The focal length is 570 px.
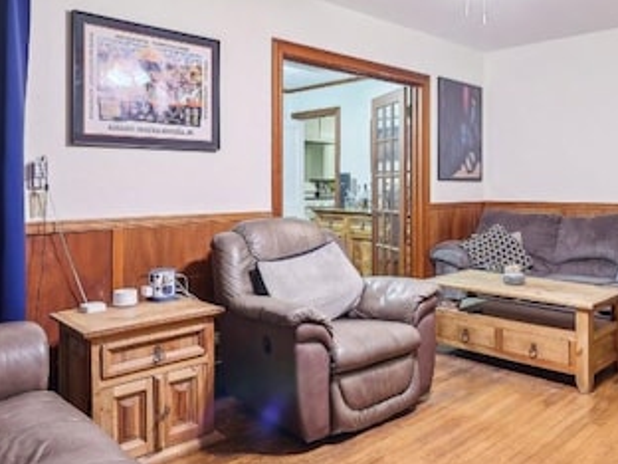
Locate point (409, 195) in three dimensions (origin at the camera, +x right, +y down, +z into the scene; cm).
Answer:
(87, -32, 473)

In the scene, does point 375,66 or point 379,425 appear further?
point 375,66

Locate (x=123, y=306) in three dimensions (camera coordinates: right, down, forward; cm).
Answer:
(-82, 32, 274)

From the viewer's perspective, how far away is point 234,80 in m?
3.39

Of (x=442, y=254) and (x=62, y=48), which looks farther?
(x=442, y=254)

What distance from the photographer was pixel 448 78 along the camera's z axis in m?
4.86

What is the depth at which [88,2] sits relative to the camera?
2822 mm

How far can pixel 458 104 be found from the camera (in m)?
4.96

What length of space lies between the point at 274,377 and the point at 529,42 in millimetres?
3865

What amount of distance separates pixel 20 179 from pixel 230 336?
1197mm

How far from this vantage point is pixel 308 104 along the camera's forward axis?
7342mm

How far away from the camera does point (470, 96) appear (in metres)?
5.09

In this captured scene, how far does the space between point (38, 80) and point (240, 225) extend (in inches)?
46.0

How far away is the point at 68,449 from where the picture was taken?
1692mm

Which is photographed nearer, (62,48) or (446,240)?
(62,48)

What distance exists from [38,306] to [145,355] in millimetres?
644

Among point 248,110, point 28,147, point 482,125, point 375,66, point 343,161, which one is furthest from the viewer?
point 343,161

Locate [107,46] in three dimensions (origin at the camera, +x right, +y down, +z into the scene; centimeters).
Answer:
(-98, -93, 288)

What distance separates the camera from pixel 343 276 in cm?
309

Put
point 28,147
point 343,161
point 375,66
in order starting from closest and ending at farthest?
point 28,147 < point 375,66 < point 343,161

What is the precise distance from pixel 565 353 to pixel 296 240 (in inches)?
65.1

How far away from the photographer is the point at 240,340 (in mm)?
2901

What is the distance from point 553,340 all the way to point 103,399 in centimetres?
234
